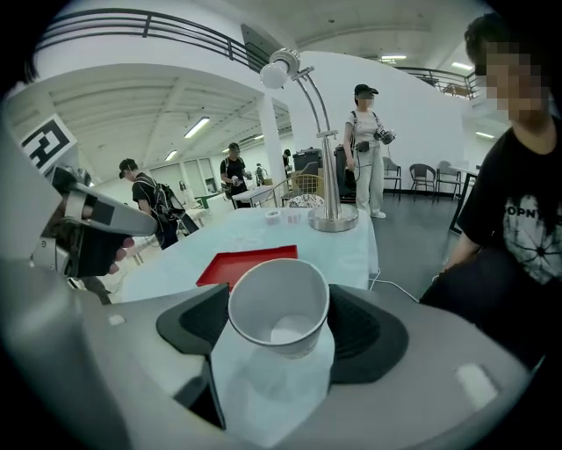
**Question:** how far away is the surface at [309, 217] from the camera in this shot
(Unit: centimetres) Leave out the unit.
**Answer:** 38.6

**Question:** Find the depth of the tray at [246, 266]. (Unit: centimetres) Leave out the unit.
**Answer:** 26.2

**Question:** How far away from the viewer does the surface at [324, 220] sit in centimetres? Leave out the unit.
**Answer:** 35.0

